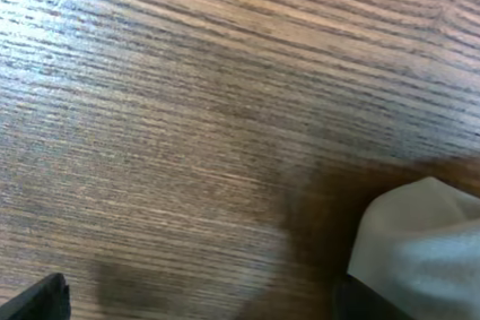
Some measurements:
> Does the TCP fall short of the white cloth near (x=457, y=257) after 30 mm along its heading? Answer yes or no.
no
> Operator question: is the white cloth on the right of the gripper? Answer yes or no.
yes
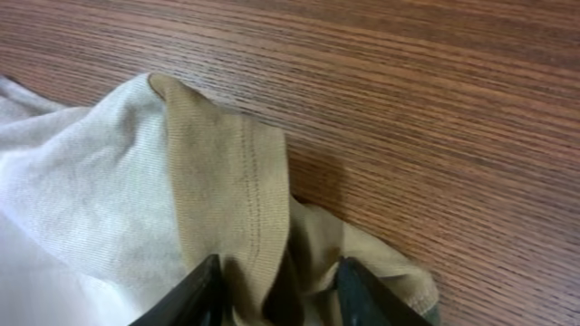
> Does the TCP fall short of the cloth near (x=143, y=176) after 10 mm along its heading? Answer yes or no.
yes
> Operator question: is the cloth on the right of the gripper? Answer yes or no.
no
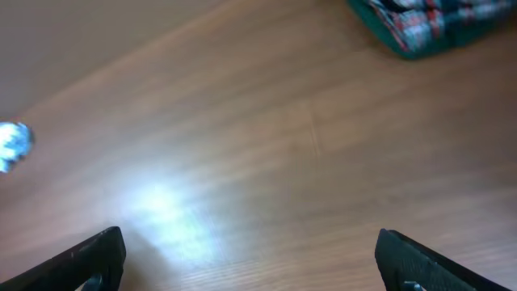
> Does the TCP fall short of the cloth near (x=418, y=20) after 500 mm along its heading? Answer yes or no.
no
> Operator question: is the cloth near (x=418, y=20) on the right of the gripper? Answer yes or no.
yes
